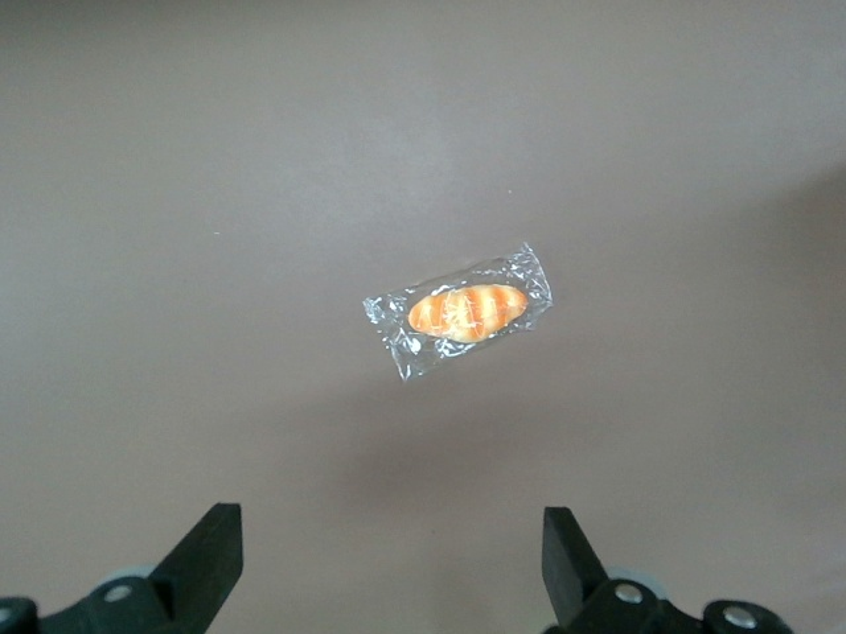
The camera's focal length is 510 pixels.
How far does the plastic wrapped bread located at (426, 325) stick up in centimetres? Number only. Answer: 2.6
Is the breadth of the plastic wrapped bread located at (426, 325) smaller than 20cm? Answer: yes
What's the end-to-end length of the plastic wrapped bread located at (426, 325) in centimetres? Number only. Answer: 20.1
